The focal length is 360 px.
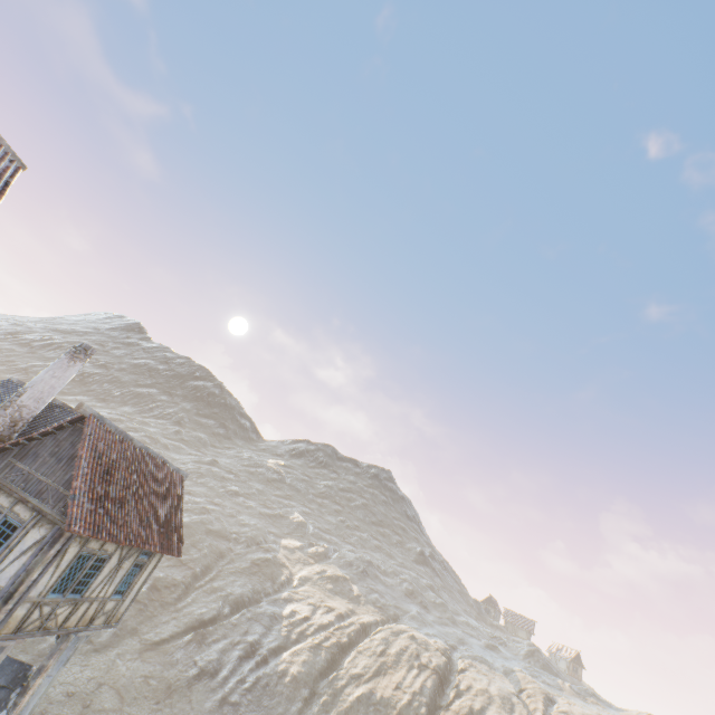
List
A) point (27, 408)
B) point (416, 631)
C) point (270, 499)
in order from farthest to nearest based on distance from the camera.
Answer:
point (270, 499) > point (416, 631) > point (27, 408)

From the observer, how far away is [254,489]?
244ft

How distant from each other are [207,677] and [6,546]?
26280mm

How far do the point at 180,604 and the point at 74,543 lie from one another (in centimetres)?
3042

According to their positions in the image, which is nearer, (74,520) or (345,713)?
(74,520)

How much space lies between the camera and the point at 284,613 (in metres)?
38.9

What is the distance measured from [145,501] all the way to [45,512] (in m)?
3.93

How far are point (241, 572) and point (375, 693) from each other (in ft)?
64.3

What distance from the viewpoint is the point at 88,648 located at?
26.2 metres

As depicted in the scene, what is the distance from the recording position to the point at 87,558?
1170 cm

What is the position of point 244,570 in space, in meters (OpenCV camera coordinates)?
(-13.84, 25.97, 43.62)

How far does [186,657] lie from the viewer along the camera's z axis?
94.6 feet

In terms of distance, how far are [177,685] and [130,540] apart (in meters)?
23.1

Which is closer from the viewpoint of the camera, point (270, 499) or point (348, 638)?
point (348, 638)

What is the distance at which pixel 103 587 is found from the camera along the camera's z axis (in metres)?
12.8

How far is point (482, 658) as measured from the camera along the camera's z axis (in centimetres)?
4466

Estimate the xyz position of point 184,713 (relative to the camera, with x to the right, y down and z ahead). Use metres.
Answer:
(-12.02, 24.77, 24.89)

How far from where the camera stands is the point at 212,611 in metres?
34.6

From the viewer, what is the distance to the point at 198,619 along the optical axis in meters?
33.1

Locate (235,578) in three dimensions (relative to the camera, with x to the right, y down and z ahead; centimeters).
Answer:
(-1414, 2550, 4131)

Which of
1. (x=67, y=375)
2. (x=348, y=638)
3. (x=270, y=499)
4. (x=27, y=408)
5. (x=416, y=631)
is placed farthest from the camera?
(x=270, y=499)

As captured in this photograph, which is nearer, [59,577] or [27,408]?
[59,577]

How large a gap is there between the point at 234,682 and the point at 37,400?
29.0 m
